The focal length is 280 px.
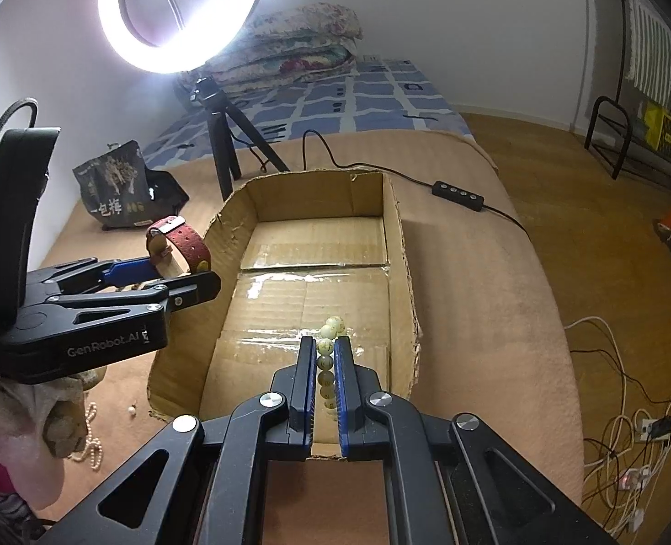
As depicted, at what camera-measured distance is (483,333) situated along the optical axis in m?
0.219

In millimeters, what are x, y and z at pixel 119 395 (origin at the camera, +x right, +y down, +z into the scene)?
(-228, 131, 212)

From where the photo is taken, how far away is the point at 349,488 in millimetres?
157

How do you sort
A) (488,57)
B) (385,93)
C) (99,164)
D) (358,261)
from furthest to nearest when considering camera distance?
(488,57) → (385,93) → (99,164) → (358,261)

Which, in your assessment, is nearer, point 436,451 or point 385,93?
point 436,451

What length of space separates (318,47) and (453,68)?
829 mm

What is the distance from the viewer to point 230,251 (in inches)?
11.04

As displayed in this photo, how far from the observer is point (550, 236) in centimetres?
71.7

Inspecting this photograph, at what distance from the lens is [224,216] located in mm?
274

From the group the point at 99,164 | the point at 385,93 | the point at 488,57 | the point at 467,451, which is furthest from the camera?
the point at 488,57

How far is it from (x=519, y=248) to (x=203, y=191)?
18.72 inches

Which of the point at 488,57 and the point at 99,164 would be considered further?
the point at 488,57

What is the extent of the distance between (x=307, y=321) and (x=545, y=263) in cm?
76.8

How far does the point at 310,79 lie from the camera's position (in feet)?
2.891

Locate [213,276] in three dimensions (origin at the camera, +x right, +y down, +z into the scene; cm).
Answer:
(-7.6, 0.2, 16.5)

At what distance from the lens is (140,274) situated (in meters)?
0.173

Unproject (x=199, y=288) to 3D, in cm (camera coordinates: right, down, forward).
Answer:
(-8.2, 1.0, 15.6)

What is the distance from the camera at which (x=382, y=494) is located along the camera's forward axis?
15.1 centimetres

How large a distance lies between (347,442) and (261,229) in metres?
0.294

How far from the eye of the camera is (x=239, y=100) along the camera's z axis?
843mm

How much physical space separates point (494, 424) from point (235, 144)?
67.2 centimetres

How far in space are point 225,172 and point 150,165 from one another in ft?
1.651
